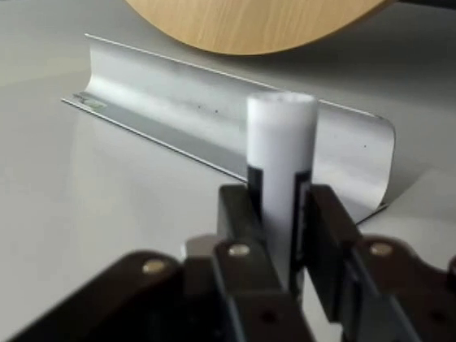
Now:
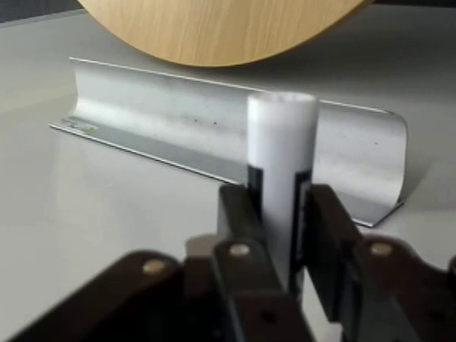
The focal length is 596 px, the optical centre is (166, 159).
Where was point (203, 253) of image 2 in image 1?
on the gripper
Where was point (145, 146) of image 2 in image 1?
[147, 128]
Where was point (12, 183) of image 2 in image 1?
[15, 152]
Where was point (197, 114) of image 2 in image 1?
[199, 102]
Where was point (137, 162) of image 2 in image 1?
[137, 143]
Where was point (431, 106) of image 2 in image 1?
[440, 114]
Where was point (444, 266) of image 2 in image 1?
on the gripper
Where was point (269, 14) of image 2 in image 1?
[290, 6]
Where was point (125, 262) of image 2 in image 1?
on the gripper
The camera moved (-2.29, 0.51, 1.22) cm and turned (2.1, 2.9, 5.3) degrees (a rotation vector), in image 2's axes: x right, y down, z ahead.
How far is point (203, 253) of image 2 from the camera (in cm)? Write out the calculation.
Same point in image 1: it moves with the camera, so can't triangulate
Estimated depth ≈ 14.1 cm
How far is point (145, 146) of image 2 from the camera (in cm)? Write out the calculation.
Same point in image 1: (147, 128)
Lens distortion: small
Without the rotation = (147, 128) rotated by (-2.1, -2.9, -5.3) degrees = (115, 153)
Shift in x = 115 - 145 = -30 px
Pixels from centre = 115 - 166 = -51 px
Depth = (focal length × move right - pixels from centre × move ahead) / shift = (596 × (-2.29) - (-51) × 1.22) / (-30) = (-1364.84 - (-62.22)) / (-30) = -1302.62 / (-30) = 43.4 cm
